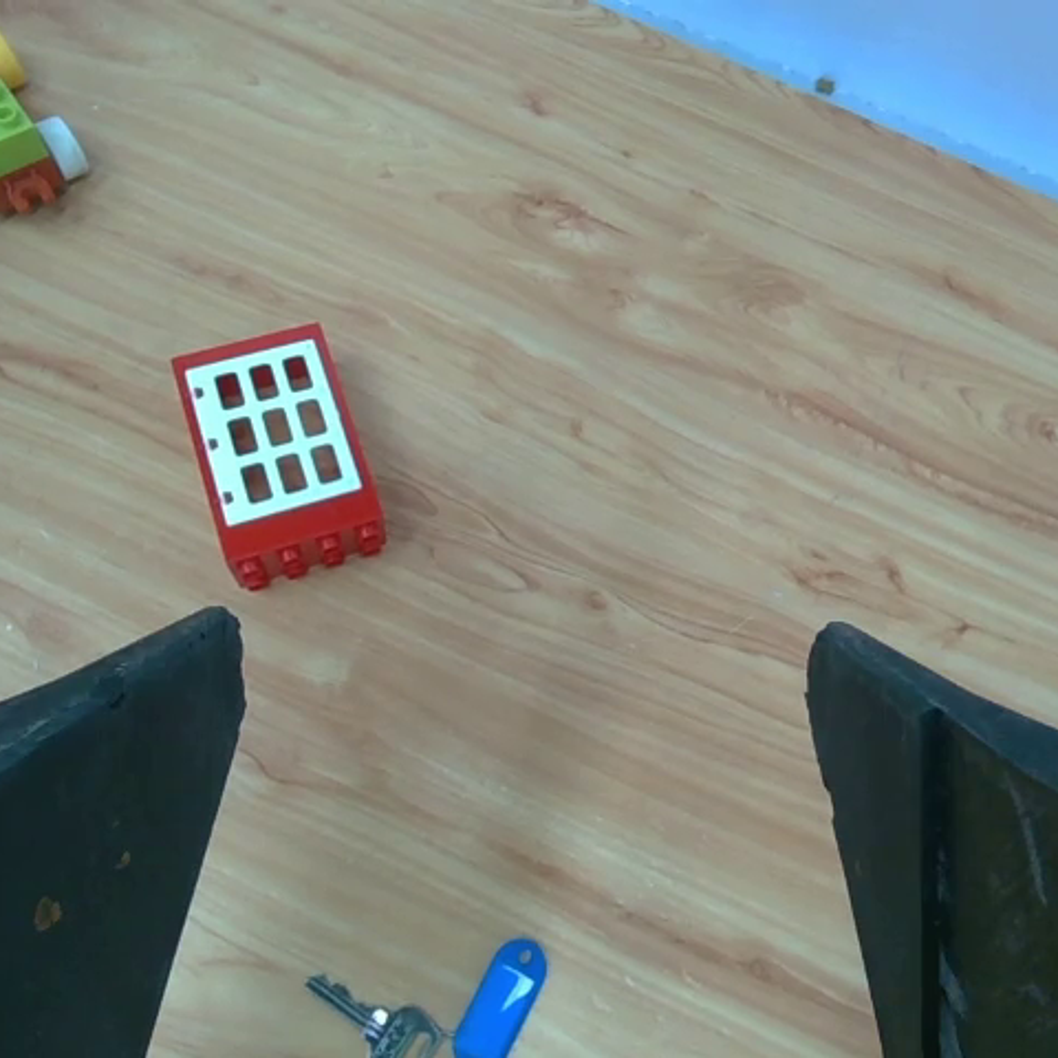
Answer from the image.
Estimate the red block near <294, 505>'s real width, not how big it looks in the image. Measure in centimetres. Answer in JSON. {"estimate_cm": 6.2}
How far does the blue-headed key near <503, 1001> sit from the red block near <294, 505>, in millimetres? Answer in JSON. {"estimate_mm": 203}
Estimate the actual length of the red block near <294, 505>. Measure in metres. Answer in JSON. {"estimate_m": 0.100}
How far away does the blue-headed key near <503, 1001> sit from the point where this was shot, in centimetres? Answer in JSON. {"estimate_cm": 34.4}
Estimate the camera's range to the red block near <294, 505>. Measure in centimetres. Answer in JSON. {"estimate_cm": 37.5}
